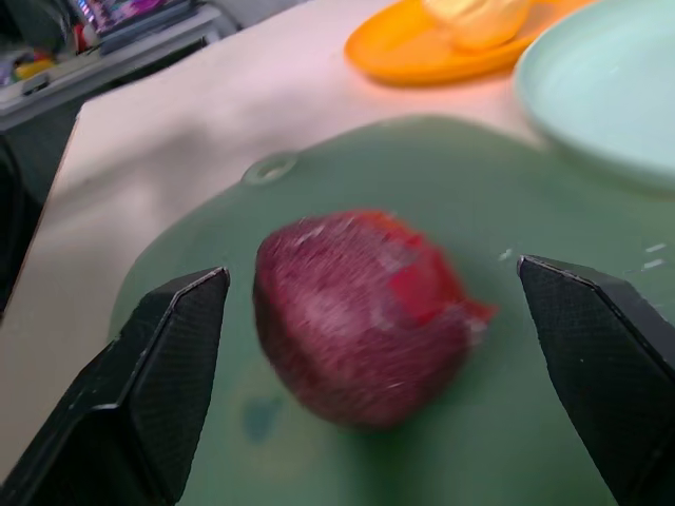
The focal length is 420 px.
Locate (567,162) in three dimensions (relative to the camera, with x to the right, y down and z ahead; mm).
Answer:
(98, -37, 172)

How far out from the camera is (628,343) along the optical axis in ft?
0.211

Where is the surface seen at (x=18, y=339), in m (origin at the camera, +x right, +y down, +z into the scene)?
(-0.165, 0.046, 0.216)

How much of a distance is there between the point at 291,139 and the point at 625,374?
247 millimetres

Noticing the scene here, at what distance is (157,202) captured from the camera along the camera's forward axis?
279 millimetres

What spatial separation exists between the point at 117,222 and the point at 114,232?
0.036ft

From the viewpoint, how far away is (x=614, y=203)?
149 mm

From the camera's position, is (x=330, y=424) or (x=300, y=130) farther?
(x=300, y=130)

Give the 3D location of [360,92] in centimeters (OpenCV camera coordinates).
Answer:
(2.0, -11.6, 30.0)

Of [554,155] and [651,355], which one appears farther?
[554,155]

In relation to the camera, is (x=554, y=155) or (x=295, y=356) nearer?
(x=295, y=356)

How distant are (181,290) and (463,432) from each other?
77mm

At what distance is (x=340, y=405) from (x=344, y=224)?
0.143ft

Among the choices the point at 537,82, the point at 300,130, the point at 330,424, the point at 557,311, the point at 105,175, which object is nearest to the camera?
the point at 557,311

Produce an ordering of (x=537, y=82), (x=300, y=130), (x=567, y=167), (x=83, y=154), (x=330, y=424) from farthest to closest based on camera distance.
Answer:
(x=83, y=154) → (x=300, y=130) → (x=537, y=82) → (x=567, y=167) → (x=330, y=424)

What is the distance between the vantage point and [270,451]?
0.397 ft

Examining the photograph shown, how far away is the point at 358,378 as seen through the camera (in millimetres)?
94

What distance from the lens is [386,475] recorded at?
0.107m

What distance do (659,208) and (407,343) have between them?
0.114 metres

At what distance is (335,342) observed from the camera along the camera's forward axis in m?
0.092

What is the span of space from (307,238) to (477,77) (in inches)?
8.23

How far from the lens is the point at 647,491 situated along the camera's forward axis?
61 millimetres

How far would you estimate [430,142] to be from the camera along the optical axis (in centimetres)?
21.8
